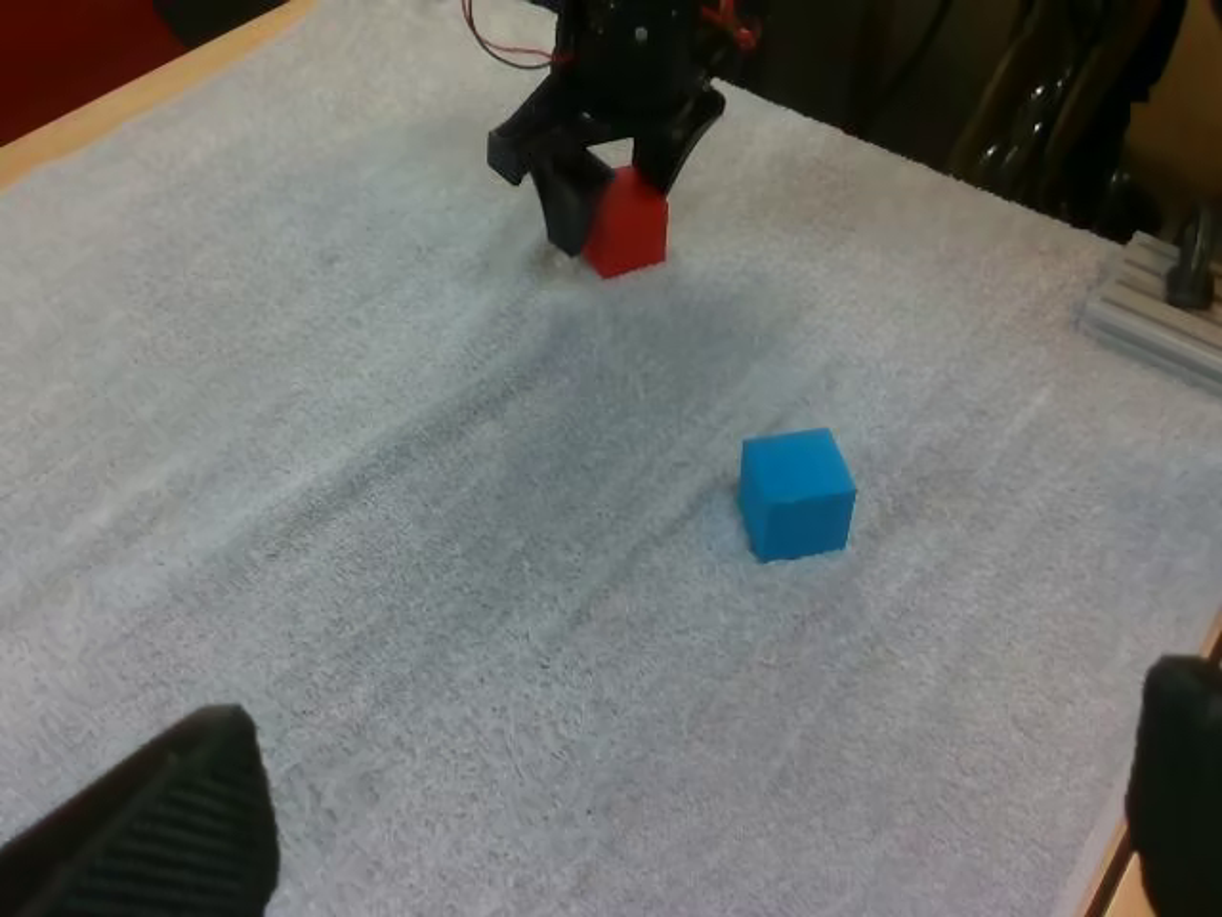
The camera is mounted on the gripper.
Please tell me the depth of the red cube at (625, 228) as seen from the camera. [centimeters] It's 62.0 centimeters away.
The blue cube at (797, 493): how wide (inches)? That'd be about 2.0 inches.
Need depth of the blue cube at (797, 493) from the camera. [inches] Close to 19.2 inches.
